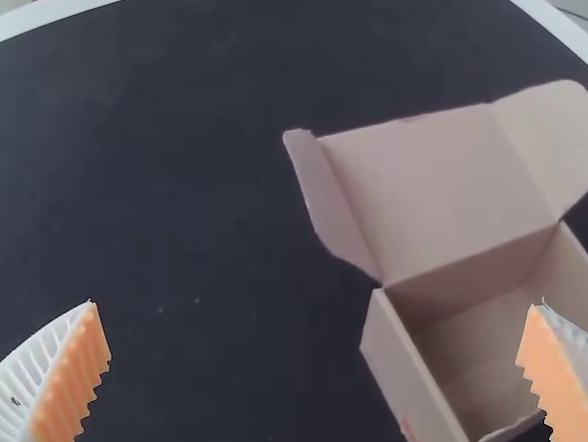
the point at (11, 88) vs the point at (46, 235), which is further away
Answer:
My answer is the point at (11, 88).
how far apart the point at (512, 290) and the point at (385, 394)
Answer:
Around 0.152 meters, point to point.
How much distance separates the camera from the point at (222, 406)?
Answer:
That's 0.389 meters.
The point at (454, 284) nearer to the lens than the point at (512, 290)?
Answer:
yes
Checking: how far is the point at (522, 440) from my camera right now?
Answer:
Roughly 0.366 meters.
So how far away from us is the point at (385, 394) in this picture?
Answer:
Depth: 0.393 meters.
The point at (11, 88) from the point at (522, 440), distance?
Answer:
roughly 0.737 meters
